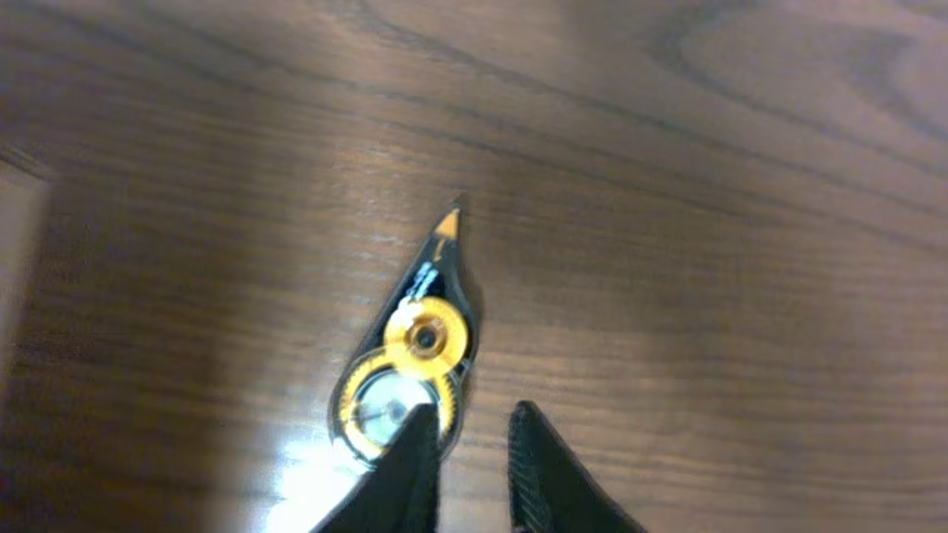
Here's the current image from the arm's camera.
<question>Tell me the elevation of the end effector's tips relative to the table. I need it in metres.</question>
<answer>0.090</answer>
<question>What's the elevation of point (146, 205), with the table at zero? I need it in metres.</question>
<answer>0.000</answer>
